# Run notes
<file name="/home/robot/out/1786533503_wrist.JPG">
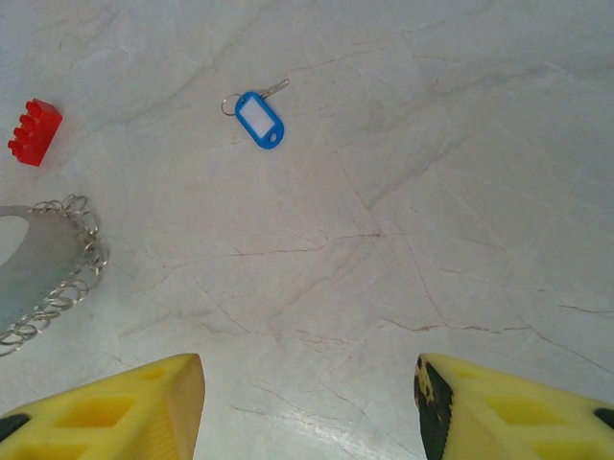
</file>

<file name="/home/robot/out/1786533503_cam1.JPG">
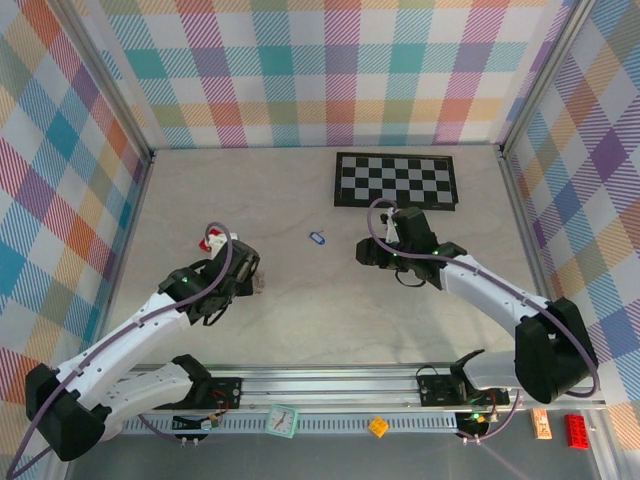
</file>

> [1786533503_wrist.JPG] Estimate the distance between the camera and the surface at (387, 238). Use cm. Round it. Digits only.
20
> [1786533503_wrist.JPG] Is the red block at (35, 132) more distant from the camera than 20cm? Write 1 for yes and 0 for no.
1
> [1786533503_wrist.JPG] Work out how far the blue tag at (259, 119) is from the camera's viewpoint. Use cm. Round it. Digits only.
26
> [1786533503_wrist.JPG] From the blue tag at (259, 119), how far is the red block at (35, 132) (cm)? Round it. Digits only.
29
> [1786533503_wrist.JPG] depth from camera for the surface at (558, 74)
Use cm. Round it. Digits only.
17
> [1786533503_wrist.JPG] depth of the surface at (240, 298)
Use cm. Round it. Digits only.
25
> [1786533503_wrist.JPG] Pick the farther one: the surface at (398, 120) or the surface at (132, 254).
surface at (132, 254)
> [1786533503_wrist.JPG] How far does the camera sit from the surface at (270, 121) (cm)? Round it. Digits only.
25
